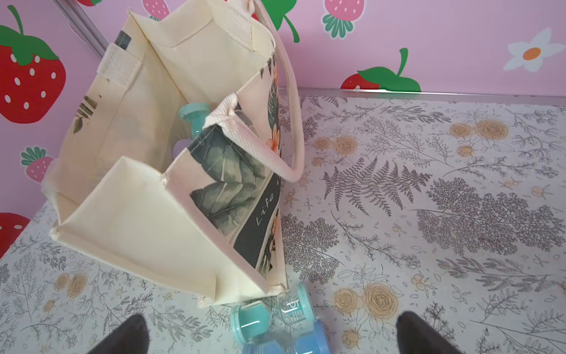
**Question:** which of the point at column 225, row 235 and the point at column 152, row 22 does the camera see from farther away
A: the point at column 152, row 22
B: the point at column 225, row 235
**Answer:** A

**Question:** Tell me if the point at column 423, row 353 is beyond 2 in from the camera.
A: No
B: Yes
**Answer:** B

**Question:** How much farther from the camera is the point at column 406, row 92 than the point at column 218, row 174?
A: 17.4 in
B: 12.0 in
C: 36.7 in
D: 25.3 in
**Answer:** B

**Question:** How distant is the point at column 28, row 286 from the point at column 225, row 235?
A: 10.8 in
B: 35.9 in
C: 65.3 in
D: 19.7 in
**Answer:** D

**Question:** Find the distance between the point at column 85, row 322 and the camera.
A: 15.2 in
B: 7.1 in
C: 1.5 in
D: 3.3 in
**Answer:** A

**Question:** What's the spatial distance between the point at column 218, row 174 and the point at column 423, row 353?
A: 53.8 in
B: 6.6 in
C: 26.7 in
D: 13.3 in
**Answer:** B

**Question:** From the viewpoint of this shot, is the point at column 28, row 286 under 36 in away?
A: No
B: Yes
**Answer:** B

